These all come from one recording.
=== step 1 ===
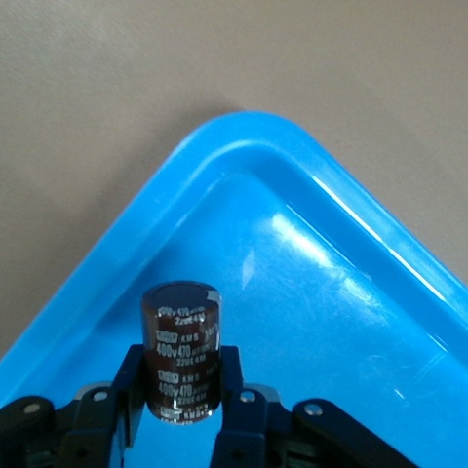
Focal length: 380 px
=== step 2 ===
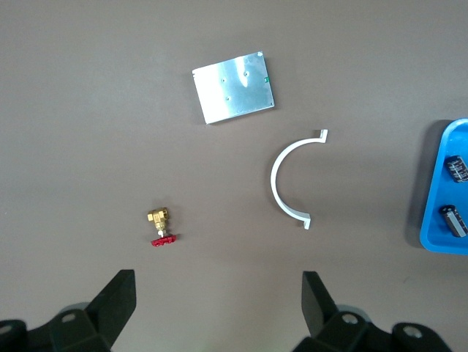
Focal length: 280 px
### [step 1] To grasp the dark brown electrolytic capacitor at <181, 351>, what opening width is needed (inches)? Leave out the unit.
1.1

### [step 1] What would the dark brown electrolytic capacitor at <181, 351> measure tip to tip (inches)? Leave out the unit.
2.0

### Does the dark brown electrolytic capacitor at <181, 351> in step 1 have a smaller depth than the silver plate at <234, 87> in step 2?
yep

